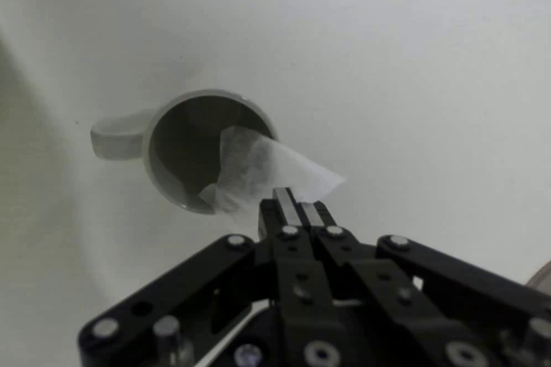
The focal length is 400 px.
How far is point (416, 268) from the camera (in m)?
0.115
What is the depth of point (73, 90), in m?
0.293
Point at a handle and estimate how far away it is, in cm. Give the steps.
Position in the image: (117, 131)
Edge pixels: (121, 116), (130, 159)
Apparent size = √((130 - 121)² + (159 - 116)²) = 44 px
Actual size ≈ 3.5 cm
Depth = focal length × actual size / apparent size = 400 × 3.5 / 44 = 31.8 cm
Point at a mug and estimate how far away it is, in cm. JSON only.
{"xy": [185, 119], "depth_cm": 29.9}
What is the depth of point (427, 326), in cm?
8.3
